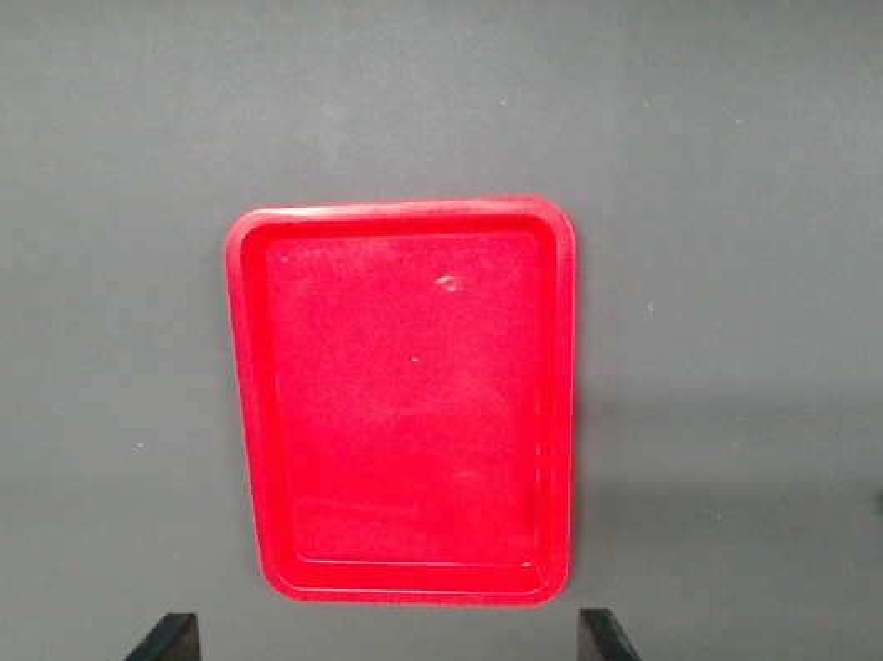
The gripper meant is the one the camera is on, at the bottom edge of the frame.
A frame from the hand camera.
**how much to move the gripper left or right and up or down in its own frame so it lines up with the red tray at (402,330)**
left by 1 centimetre, up by 9 centimetres

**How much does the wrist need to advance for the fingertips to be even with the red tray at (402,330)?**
37 centimetres

